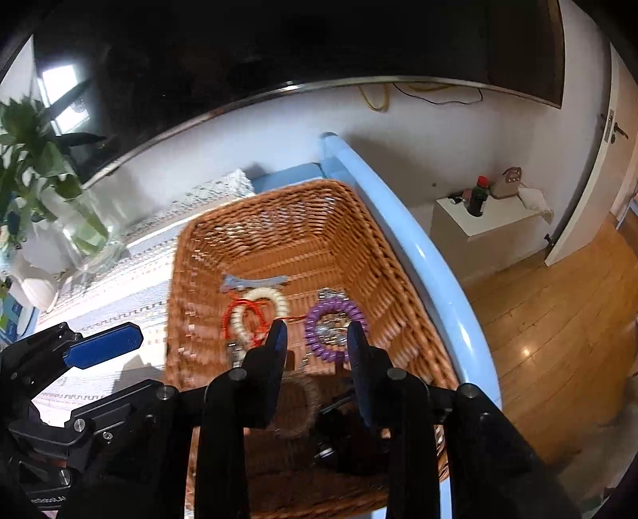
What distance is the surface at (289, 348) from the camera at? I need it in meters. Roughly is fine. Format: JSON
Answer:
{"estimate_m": 0.20}
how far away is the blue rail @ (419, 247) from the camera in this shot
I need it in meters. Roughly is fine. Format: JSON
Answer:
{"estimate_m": 0.17}
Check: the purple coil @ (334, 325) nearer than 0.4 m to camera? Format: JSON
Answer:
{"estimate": true}
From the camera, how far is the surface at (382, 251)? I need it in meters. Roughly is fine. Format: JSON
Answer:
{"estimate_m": 0.19}
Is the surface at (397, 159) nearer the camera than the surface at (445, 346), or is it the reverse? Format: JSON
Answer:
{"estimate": "surface at (445, 346)"}
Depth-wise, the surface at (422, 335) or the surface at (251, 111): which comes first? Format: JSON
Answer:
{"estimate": "surface at (422, 335)"}
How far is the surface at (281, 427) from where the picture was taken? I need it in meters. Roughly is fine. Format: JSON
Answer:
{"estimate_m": 0.16}
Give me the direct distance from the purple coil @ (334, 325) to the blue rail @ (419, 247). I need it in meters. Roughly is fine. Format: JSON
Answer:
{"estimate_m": 0.09}
